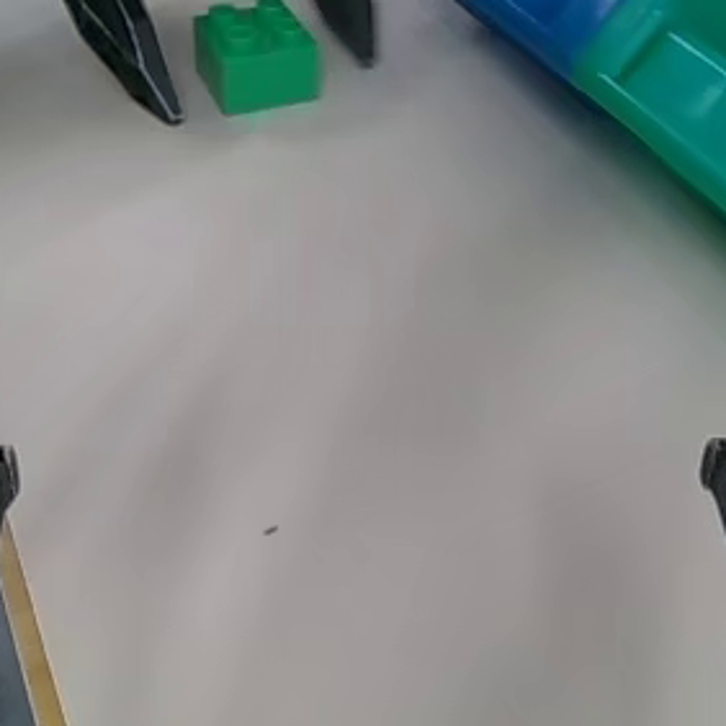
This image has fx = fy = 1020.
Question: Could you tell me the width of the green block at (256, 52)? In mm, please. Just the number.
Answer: 37

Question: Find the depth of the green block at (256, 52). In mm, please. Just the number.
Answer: 303

